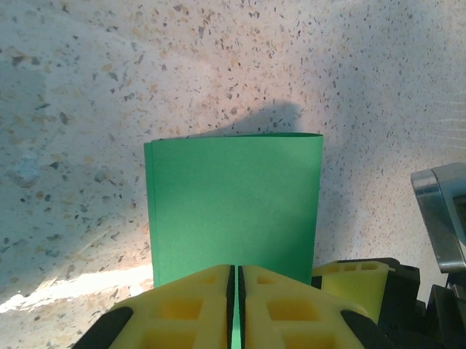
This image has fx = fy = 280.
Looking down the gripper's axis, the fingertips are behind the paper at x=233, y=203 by 37 mm.
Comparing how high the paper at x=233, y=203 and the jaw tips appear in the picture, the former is higher.
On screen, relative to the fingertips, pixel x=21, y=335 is lower.
